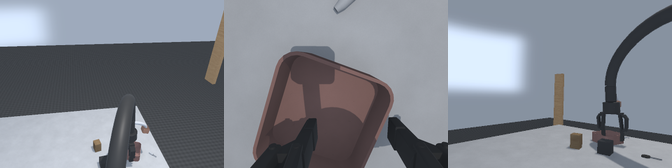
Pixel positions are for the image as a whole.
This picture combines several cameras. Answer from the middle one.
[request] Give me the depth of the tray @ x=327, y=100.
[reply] approximately 5.4 inches
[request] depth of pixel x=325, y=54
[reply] approximately 5.2 inches
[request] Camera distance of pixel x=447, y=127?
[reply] approximately 5.8 inches
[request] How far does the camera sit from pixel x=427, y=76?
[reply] approximately 5.4 inches
